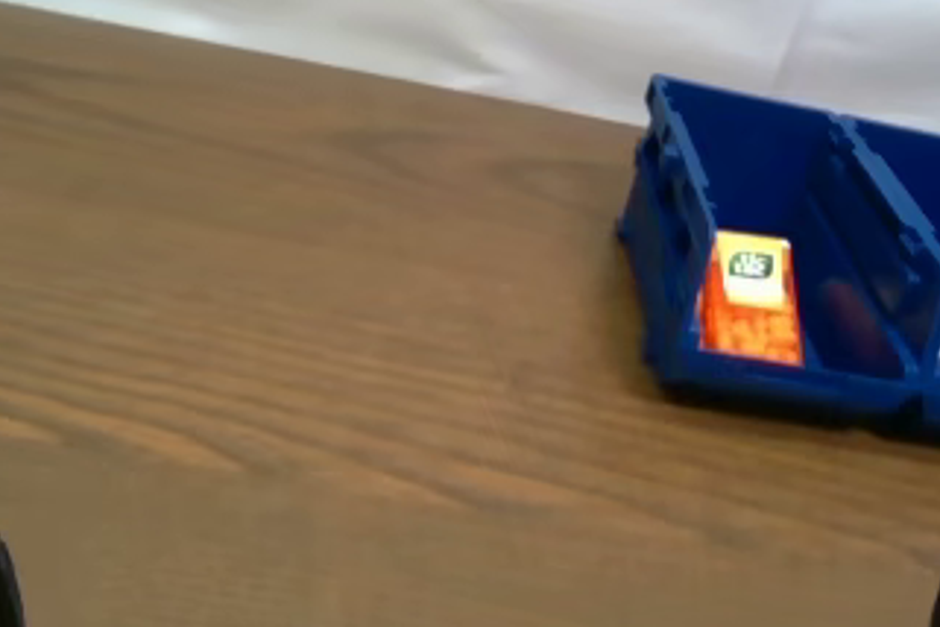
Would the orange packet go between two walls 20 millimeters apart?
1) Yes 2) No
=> 2)
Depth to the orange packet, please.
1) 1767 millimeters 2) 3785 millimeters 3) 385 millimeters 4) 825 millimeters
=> 3)
